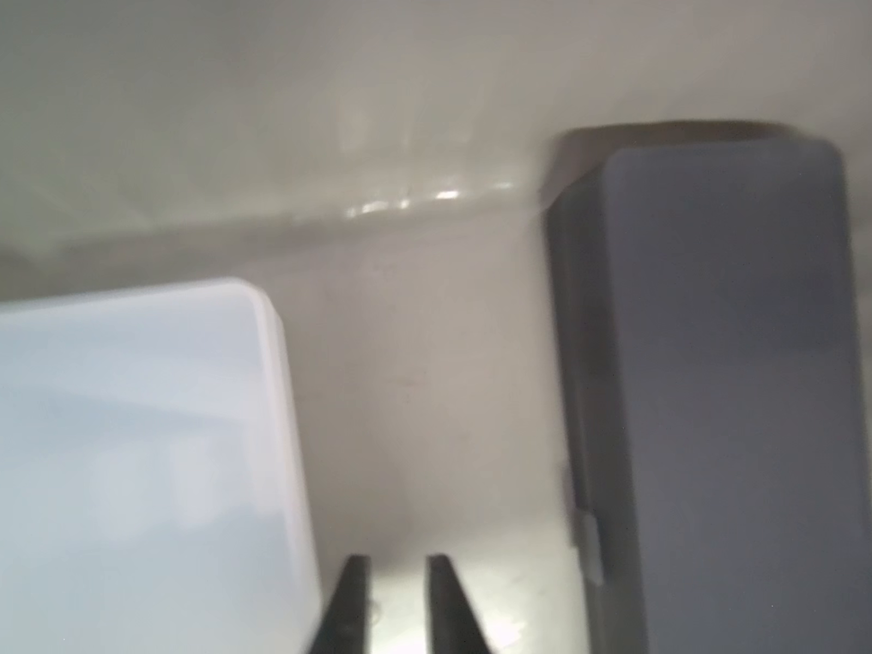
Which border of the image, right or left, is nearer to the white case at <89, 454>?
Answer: left
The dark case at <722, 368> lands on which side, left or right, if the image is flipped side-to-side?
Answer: left
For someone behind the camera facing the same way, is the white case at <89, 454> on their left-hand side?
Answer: yes
